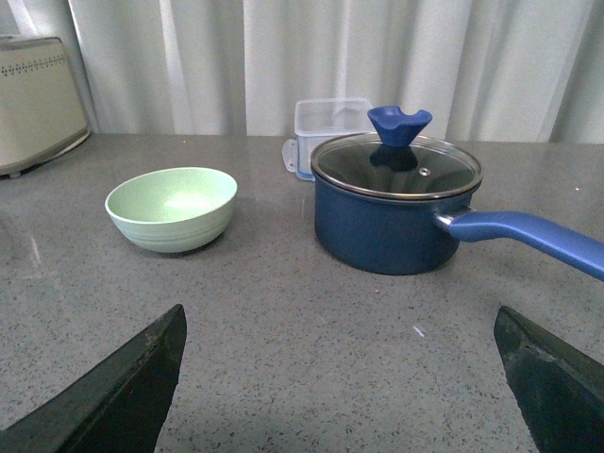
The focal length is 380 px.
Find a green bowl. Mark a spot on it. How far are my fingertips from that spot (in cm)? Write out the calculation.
Where the fingertips would meet: pixel (331, 315), depth ≈ 10.0 cm
Green bowl: pixel (173, 209), depth ≈ 45.4 cm
Forward = object depth - fingertip depth = 45.4 - 10.0 = 35.4 cm
Right of the fingertips ≈ -16.4 cm
Down from the fingertips ≈ -4.8 cm
Total distance = √(forward² + right² + down²) = √(35.4² + (-16.4)² + (-4.8)²) = 39.3 cm
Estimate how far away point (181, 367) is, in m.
0.275
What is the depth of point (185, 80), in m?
0.712
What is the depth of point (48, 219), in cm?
46.9
